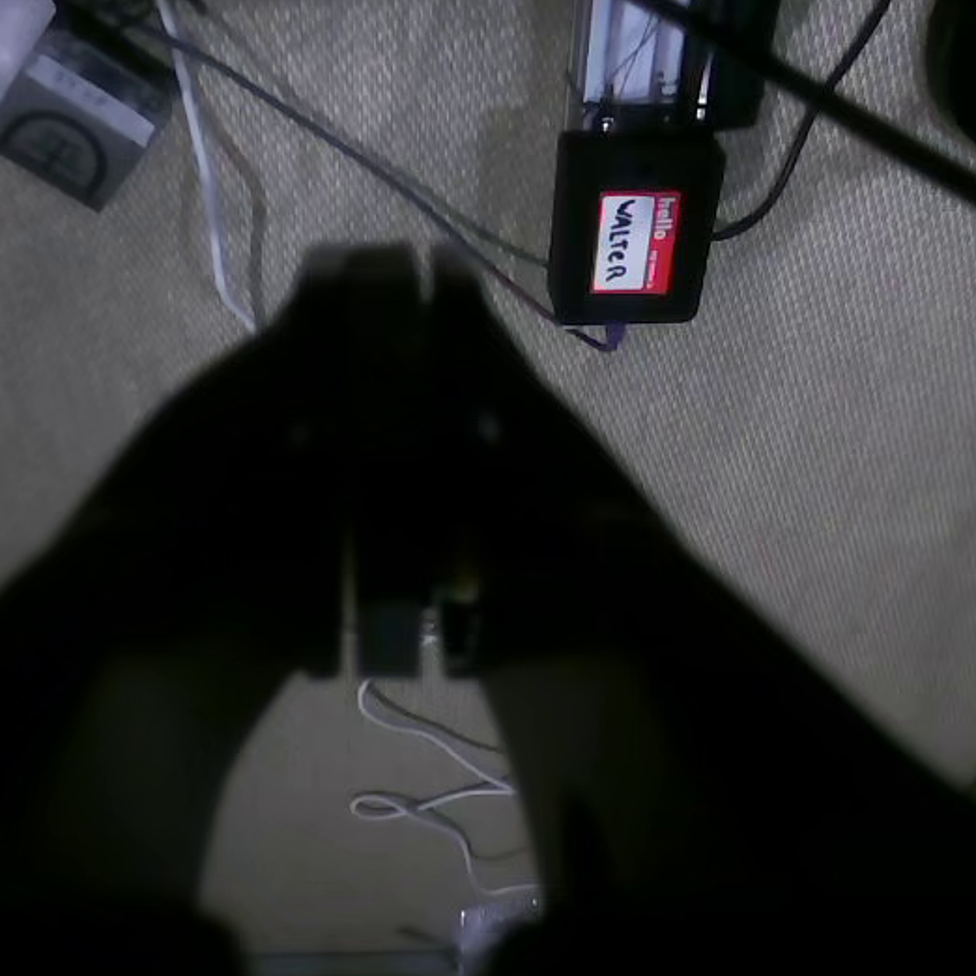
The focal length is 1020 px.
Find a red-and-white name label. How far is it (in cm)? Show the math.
Location: (632, 240)
Opposite edges: (631, 294), (642, 192)
Span in the image = sqrt((642 - 631)^2 + (294 - 192)^2) = 103 px
True span ≈ 6.8 cm
Depth = focal length * true span / span in the image = 1020 * 6.8 / 103 = 67.3 cm
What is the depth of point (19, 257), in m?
0.71
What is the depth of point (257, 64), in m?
0.63
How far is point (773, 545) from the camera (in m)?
0.86
